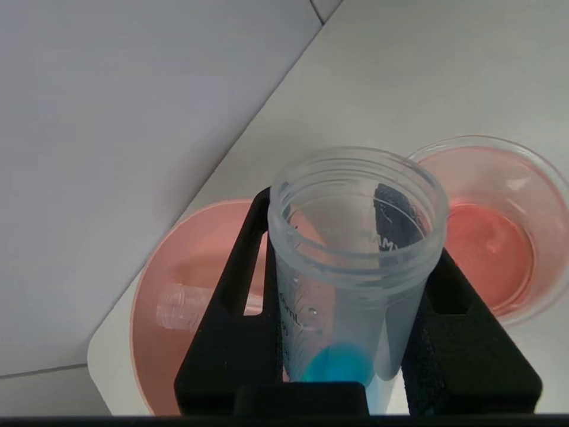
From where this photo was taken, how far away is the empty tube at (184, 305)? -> 10.8 inches
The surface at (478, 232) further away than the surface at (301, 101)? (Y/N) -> N
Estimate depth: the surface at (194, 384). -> 2.6 inches
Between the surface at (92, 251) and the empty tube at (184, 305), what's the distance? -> 3.8 inches
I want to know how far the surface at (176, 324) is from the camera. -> 10.7 inches
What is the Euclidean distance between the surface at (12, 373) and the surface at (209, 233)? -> 8.7 inches
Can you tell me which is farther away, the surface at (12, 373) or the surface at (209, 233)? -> the surface at (12, 373)
